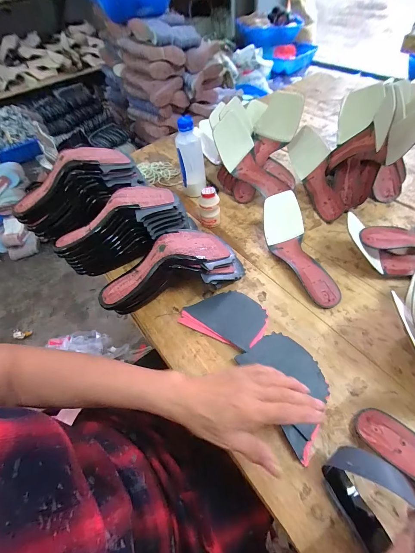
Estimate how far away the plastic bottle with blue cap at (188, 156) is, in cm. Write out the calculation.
Edges: (182, 115), (198, 197)
Real size ≈ 19.0 cm
Size in the image = √((198 - 182)² + (197 - 115)²) = 84 px
Focal length ≈ 260 px
Distance = focal length × real size / size in the image = 260 × 19.0 / 84 = 58.8 cm
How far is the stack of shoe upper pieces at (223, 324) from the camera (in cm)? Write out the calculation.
Edges: (183, 307), (258, 341)
Real size ≈ 14.0 cm
Size in the image = √((258 - 183)² + (341 - 307)²) = 82 px
Distance = focal length × real size / size in the image = 260 × 14.0 / 82 = 44.4 cm
